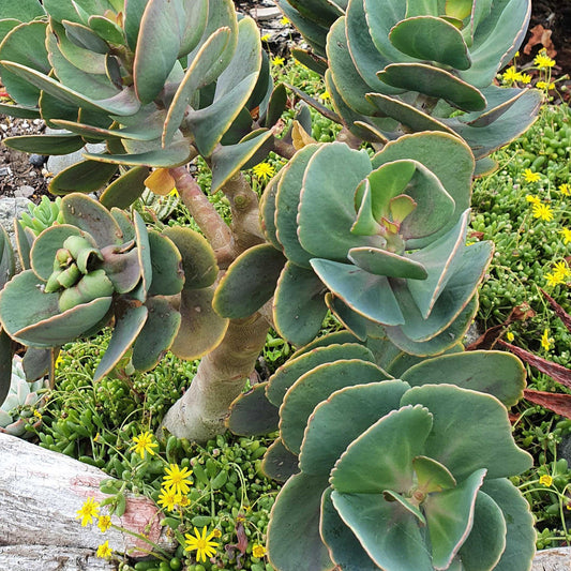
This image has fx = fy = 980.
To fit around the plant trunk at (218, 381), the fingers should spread 31 millimeters.
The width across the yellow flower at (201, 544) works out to 18 millimeters.
